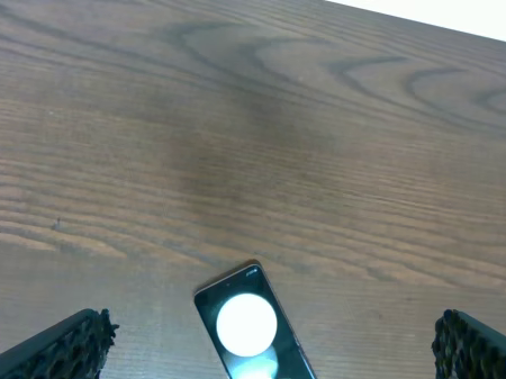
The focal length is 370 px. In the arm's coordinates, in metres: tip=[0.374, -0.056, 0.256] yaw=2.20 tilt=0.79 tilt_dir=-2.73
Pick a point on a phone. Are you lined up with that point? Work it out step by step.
Phone: pixel (264, 360)
Where the gripper would land, going straight down: (213, 321)
Error right in the picture ~ 0.048 m
Error up in the picture ~ -0.034 m
Picture right, in the arm's axes = (cos(yaw), sin(yaw)) = (cos(2.20), sin(2.20)) = (-0.589, 0.808)
Picture up, in the arm's axes = (-sin(yaw), cos(yaw)) = (-0.808, -0.589)
Move = error right * picture right + error up * picture up = 0.048 * (-0.589, 0.808) + (-0.034) * (-0.808, -0.589) = (-0.001, 0.059) m
New position = tip + move = (0.374, -0.056) + (-0.001, 0.059) = (0.373, 0.003) m
Distance to move = sqrt((-0.001)**2 + 0.059**2) = 0.059 m
Lined up (within 0.02 m)? 0.059 >= 0.02, so no
